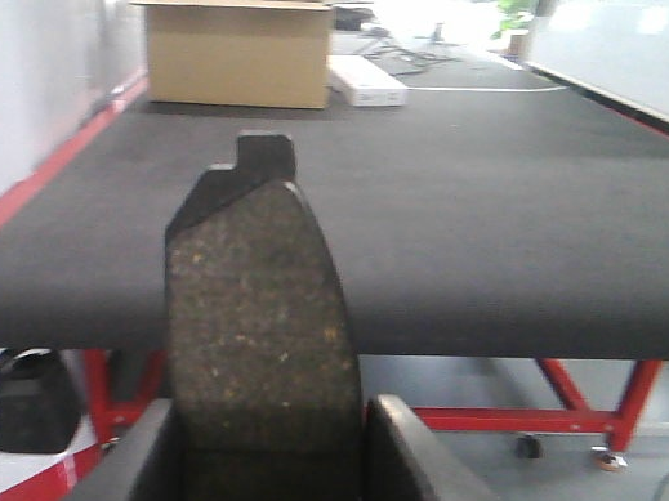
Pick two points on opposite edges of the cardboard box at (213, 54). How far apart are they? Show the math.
True size ≈ 43.8 cm
Opposite edges: (147, 54), (329, 54)
Size in the image = 329 − 147 = 182 px
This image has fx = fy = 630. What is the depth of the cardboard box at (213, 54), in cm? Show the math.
Distance from the camera = focal length × true size / size in the image = 630 × 43.8 / 182 = 151.6 cm
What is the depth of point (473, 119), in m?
1.539
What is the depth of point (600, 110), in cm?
164.1
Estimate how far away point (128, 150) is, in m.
1.231
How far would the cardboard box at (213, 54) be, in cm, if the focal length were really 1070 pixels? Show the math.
Distance from the camera = focal length × true size / size in the image = 1070 × 43.8 / 182 = 257.5 cm
